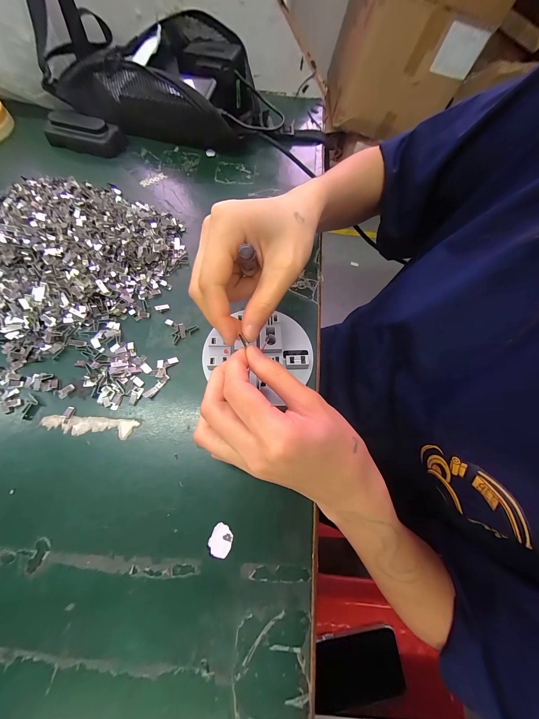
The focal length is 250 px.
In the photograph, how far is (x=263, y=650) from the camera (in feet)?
0.55

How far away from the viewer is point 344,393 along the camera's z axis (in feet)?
1.05

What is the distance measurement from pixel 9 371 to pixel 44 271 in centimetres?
10.5

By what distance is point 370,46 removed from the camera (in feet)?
3.05

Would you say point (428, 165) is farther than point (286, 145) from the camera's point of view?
No

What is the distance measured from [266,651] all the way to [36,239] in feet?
1.37

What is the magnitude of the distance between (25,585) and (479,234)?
0.86 metres

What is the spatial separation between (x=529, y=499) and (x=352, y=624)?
0.42 m

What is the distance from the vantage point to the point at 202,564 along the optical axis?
0.18 metres

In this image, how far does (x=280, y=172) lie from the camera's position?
368 mm

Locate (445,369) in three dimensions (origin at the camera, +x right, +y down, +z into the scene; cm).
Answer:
(14.0, 0.8, 19.8)

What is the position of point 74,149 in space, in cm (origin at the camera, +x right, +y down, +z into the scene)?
(-28.6, -30.8, 36.5)

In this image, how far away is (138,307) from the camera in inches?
10.42

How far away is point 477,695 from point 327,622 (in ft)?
0.93

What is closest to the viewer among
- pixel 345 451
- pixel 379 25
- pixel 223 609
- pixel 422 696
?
pixel 345 451

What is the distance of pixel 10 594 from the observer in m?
0.46

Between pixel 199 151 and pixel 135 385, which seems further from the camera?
pixel 199 151

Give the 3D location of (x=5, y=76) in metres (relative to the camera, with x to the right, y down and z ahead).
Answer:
(-0.364, -0.390, 0.344)

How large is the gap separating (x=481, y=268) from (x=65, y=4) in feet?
2.04

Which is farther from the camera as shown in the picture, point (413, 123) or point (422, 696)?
point (413, 123)

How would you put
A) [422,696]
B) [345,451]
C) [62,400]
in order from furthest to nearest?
1. [422,696]
2. [62,400]
3. [345,451]

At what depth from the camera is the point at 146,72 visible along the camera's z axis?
0.33 metres

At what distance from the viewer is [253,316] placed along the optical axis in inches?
6.64
